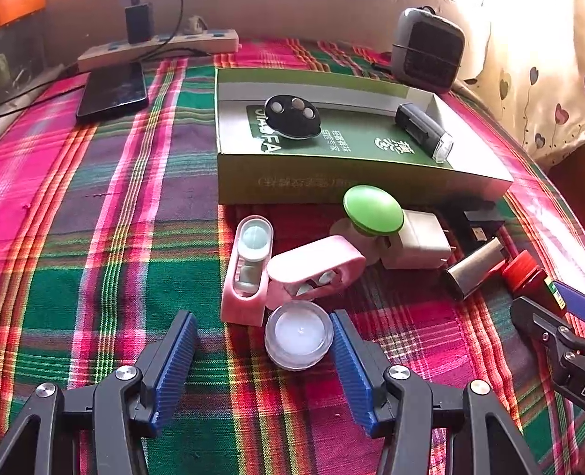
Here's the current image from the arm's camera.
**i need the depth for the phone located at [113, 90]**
Approximately 23.3cm

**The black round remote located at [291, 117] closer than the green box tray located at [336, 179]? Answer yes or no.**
No

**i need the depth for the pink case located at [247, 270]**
Approximately 11.8cm

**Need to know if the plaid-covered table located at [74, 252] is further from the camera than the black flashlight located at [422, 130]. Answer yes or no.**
No

